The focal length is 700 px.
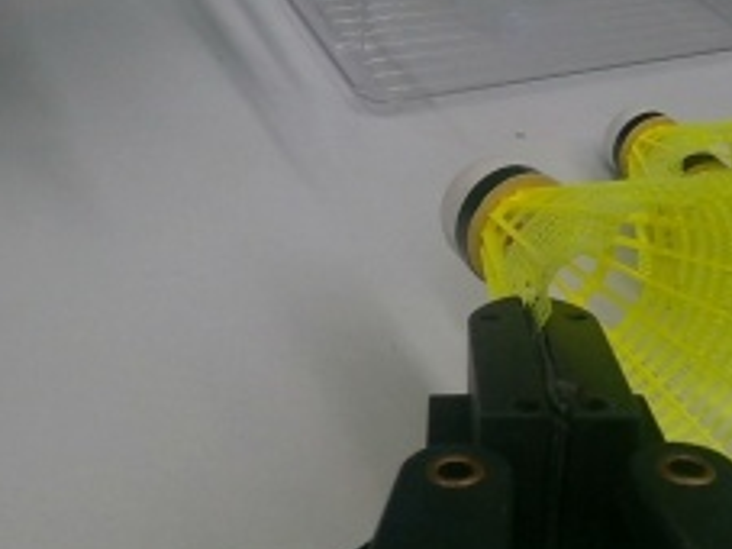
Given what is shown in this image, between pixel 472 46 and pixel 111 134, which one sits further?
pixel 472 46

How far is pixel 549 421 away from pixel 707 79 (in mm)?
302

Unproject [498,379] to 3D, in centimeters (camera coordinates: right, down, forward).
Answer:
(1.6, 1.3, 8.2)

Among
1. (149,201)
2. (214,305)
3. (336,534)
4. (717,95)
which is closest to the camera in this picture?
(336,534)

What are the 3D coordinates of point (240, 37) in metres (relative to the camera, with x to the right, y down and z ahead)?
(-0.050, -0.097, 0.302)

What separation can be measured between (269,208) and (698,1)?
0.935ft

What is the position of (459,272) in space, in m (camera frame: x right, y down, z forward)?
(0.030, 0.000, 0.220)

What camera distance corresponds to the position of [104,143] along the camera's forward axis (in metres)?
0.249

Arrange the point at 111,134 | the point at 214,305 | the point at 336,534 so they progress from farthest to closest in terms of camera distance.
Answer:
the point at 111,134 → the point at 214,305 → the point at 336,534

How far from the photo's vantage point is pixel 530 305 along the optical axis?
10.8cm

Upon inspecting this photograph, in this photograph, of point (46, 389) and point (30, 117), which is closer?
point (46, 389)

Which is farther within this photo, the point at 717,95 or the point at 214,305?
the point at 717,95

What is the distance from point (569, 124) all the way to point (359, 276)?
0.124 metres

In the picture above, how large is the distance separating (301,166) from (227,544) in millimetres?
133

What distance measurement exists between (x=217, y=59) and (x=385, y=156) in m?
0.083

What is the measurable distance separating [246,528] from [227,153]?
0.134m

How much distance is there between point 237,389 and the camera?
186mm

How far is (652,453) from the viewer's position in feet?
0.223

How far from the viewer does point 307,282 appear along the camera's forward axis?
8.38 inches

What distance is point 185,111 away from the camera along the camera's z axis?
26.5cm

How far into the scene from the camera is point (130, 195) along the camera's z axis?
232 mm

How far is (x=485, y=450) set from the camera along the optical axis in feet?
0.235

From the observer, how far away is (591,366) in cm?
8.4
